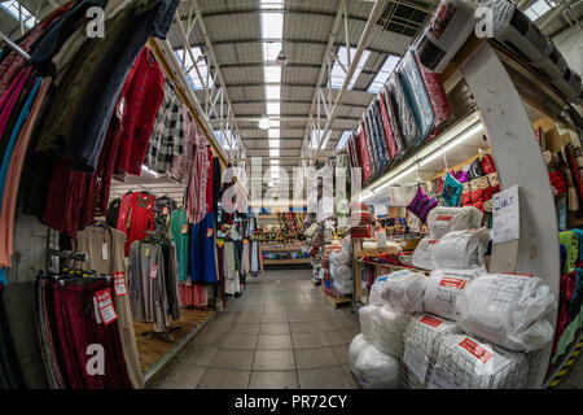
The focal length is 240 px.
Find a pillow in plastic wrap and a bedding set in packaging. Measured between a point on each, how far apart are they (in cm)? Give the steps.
Pillow in plastic wrap: pixel (476, 366), depth ≈ 112.4 cm
Bedding set in packaging: pixel (372, 366), depth ≈ 166.0 cm
Difference across the image ≈ 46.1 cm
Depth difference = 166.0 - 112.4 = 53.6 cm
Straight-line distance = √(difference across the image² + depth difference²) = √(46.1² + 53.6²) = 70.7 cm
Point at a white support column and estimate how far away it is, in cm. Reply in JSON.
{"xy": [518, 173], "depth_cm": 130.7}
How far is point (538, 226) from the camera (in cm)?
123.5
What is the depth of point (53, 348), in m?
1.122
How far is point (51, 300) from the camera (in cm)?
115.3
